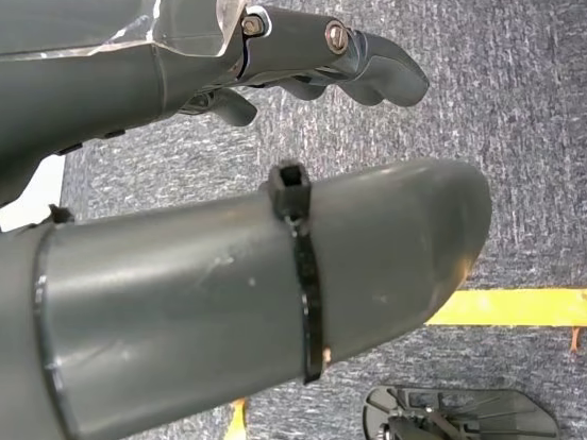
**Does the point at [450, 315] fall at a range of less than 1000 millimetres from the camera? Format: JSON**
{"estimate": true}

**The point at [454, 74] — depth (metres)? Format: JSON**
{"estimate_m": 0.64}

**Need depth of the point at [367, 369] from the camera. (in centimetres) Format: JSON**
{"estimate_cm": 64}

